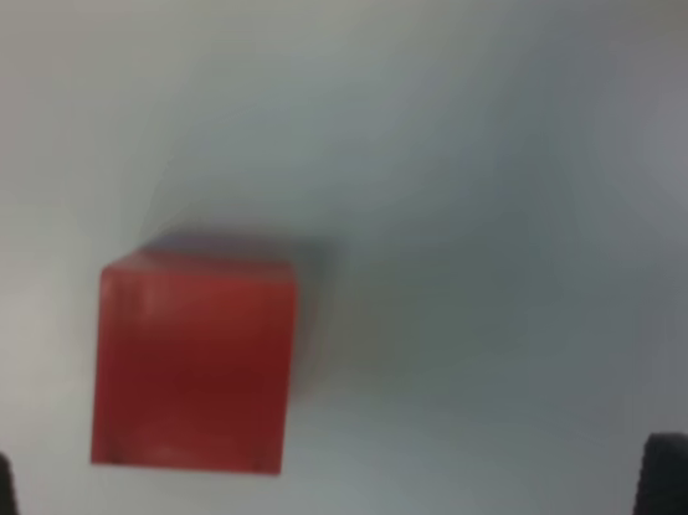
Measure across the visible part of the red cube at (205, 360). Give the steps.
True size ≈ 3.9 cm
Endpoints: (98, 353), (290, 367)
Apparent size = sqrt((290 - 98)^2 + (367 - 353)^2) = 193 px
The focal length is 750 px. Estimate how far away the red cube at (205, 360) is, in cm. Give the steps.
Distance from the camera = focal length * true size / apparent size = 750 * 3.9 / 193 = 15.2 cm
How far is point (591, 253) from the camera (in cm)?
21.1
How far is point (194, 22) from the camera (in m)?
0.199
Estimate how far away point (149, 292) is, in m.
0.151
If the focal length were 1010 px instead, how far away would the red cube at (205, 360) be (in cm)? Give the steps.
Distance from the camera = focal length * true size / apparent size = 1010 * 3.9 / 193 = 20.4 cm
